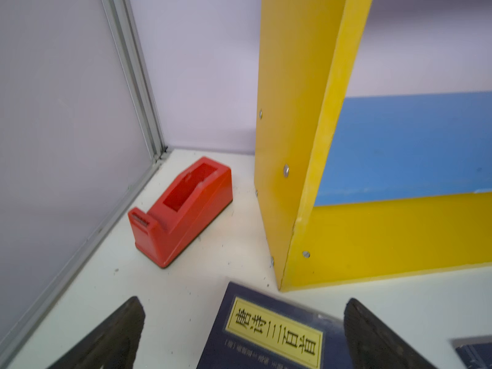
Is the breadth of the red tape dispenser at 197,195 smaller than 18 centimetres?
Yep
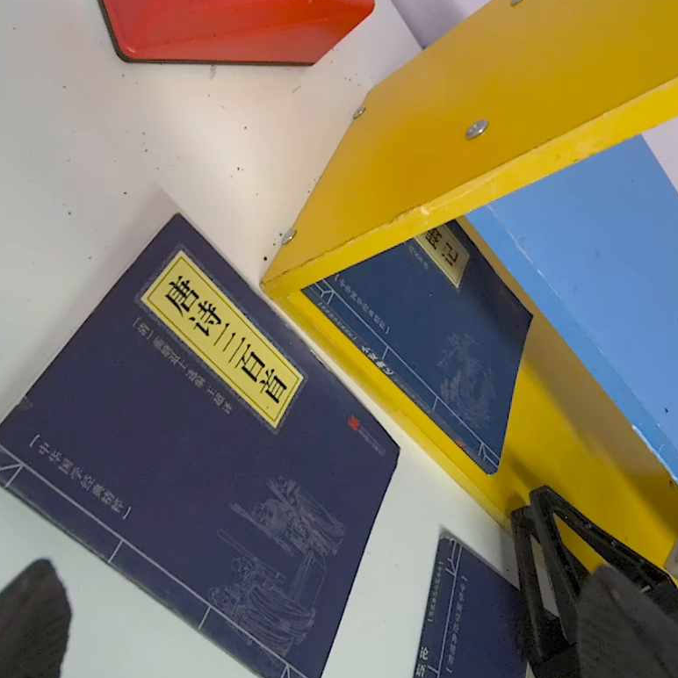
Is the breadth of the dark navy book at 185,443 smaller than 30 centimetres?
Yep
